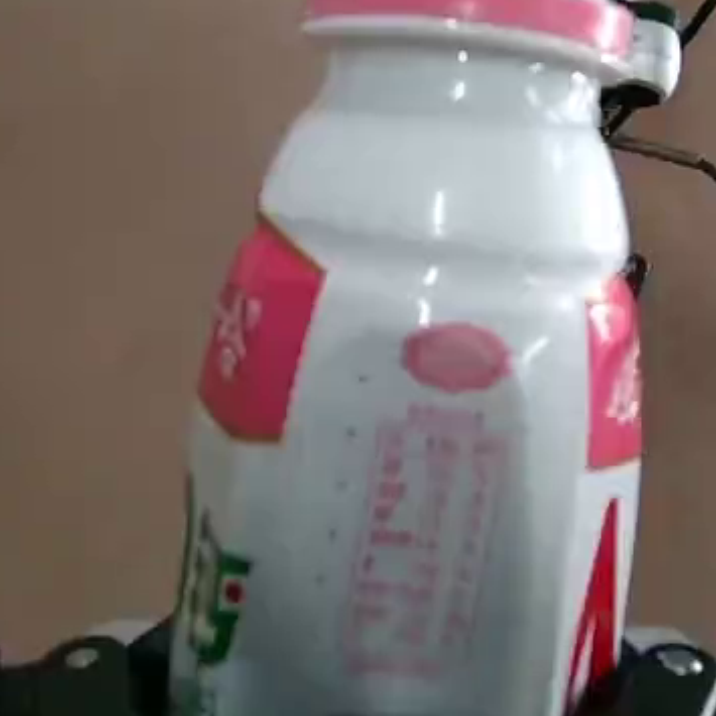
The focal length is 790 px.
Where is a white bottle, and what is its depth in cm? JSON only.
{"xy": [422, 345], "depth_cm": 8.5}
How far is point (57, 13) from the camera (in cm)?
60.1
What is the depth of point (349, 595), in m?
0.087
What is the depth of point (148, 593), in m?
0.294
